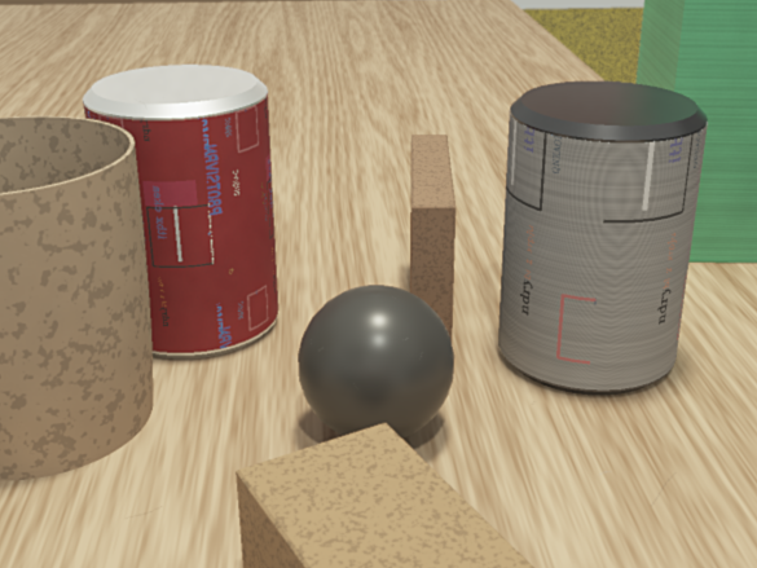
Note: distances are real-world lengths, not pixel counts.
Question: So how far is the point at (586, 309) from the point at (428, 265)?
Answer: Roughly 0.06m

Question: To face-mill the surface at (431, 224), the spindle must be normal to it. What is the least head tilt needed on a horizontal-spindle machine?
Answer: Roughly 0 deg

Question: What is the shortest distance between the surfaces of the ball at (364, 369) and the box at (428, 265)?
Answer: Roughly 0.02m

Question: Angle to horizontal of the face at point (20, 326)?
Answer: Roughly 89 deg

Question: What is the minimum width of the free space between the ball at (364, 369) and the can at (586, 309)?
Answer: Roughly 0.04m

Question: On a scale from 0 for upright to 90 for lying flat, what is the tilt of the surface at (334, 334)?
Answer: Roughly 42 deg

